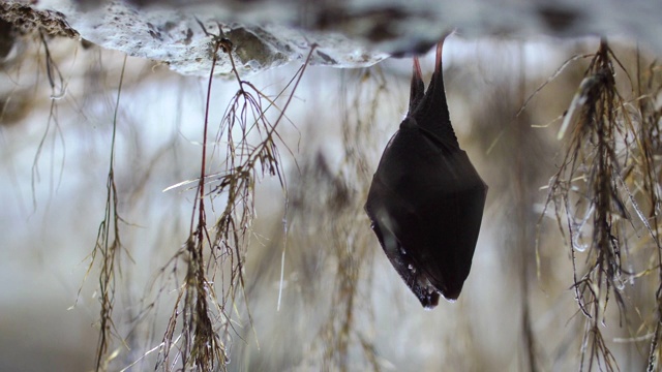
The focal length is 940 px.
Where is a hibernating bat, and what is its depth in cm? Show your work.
Position in the image: (427, 196)
Opposite edges: (417, 58), (431, 308)
Apparent size = √((431 - 417)² + (308 - 58)²) = 250 px
Physical size ≈ 6.0 cm
Distance = focal length × physical size / apparent size = 940 × 6.0 / 250 = 22.6 cm
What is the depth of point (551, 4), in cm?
19.0
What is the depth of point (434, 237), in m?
0.222
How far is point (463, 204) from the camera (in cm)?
22.6
